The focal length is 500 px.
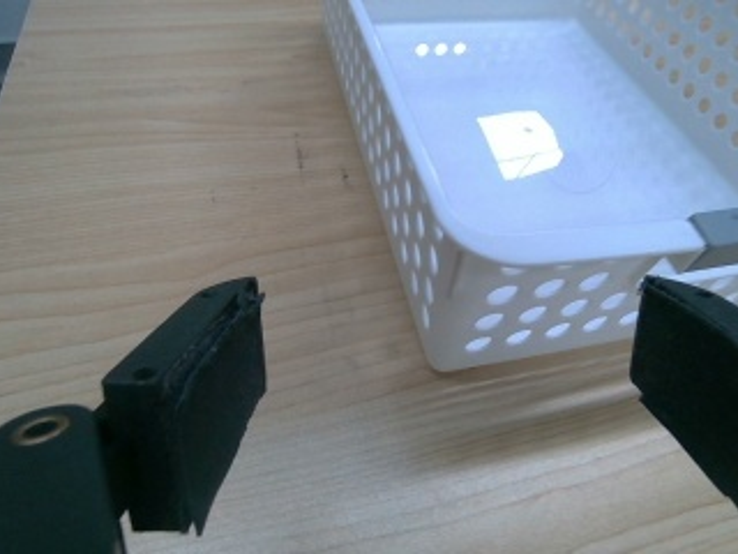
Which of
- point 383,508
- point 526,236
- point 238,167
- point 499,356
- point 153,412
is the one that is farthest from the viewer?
point 238,167

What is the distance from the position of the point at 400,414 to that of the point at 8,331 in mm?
148

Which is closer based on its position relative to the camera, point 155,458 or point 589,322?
point 155,458

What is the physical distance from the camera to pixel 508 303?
14.5cm

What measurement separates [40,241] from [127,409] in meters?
0.19

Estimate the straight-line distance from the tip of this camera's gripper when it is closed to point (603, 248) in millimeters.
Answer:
43

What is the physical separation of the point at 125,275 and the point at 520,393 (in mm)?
162

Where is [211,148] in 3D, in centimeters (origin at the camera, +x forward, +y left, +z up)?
(25.9, 8.0, 6.5)

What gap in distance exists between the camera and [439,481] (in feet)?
0.53

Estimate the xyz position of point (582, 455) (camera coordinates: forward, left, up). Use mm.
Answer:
(168, -74, -62)

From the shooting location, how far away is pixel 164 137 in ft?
0.86

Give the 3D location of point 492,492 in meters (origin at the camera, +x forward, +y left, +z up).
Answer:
(0.160, -0.040, -0.070)

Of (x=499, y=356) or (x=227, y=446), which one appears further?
(x=499, y=356)

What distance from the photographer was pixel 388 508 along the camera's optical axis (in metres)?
0.16

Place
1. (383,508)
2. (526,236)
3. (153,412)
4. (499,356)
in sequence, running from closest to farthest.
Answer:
(153,412) < (526,236) < (383,508) < (499,356)

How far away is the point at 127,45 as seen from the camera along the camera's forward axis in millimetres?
317

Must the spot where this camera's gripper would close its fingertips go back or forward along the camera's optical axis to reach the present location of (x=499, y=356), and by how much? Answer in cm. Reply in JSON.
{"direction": "forward", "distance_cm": 6.5}

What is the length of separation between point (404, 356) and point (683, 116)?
230 millimetres

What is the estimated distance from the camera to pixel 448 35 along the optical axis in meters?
0.34

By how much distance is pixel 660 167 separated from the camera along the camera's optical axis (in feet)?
0.87

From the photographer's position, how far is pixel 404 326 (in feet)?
0.65

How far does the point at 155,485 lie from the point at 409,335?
0.14 meters

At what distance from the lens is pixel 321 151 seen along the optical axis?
0.26 meters

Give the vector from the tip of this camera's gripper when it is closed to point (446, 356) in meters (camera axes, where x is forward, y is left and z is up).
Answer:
(0.059, -0.011, -0.020)

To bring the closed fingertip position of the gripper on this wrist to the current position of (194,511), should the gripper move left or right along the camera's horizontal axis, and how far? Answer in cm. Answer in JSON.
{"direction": "left", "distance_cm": 4.0}

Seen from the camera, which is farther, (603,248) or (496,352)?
(496,352)

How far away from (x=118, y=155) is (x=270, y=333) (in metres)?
0.13
